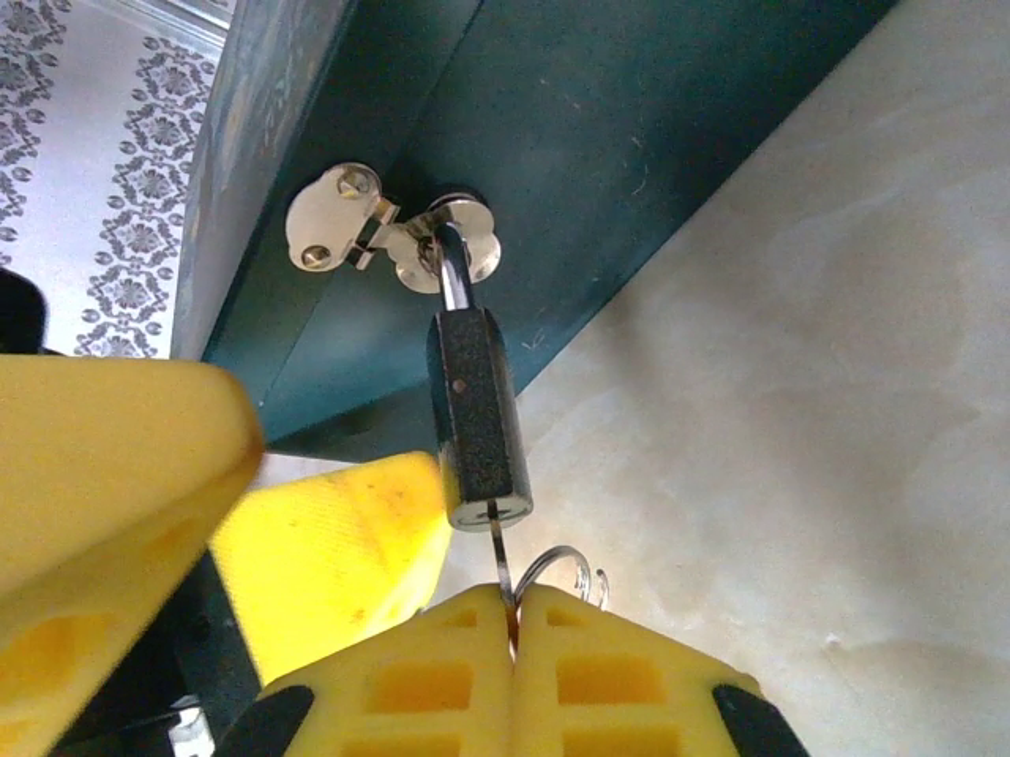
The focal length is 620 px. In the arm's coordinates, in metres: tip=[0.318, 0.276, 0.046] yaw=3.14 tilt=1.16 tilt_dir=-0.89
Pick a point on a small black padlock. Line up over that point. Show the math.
Small black padlock: pixel (475, 417)
Where the gripper would land: (509, 619)
Error right in the picture ≈ 0.013 m, ignoring height (the point only appears left of the landing spot because of the viewpoint)
Error up in the picture ≈ 0.026 m
Picture right, in the arm's axes = (cos(yaw), sin(yaw)) = (cos(3.14), sin(3.14)) = (-1.000, 0.002)
Picture up, in the arm's axes = (-sin(yaw), cos(yaw)) = (-0.002, -1.000)
Move = error right × picture right + error up × picture up = 0.013 × (-1.000, 0.002) + 0.026 × (-0.002, -1.000) = (-0.013, -0.026) m
Goal = tip + move = (0.318, 0.276) + (-0.013, -0.026) = (0.305, 0.250) m
Distance to move = √((-0.013)² + (-0.026)²) = 0.029 m
Already lined up (within 0.02 m)? 0.029 ≥ 0.02, so no
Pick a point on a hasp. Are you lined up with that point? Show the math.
Hasp: pixel (387, 237)
Where the gripper would land: (509, 619)
Error right in the picture ≈ 0.000 m
Error up in the picture ≈ 0.058 m
Picture right, in the arm's axes = (cos(yaw), sin(yaw)) = (cos(3.14), sin(3.14)) = (-1.000, 0.002)
Picture up, in the arm's axes = (-sin(yaw), cos(yaw)) = (-0.002, -1.000)
Move = error right × picture right + error up × picture up = 0.000 × (-1.000, 0.002) + 0.058 × (-0.002, -1.000) = (0.000, -0.058) m
Goal = tip + move = (0.318, 0.276) + (0.000, -0.058) = (0.318, 0.218) m
Distance to move = √(0.000² + (-0.058)²) = 0.058 m
Lined up (within 0.02 m)? 0.058 ≥ 0.02, so no
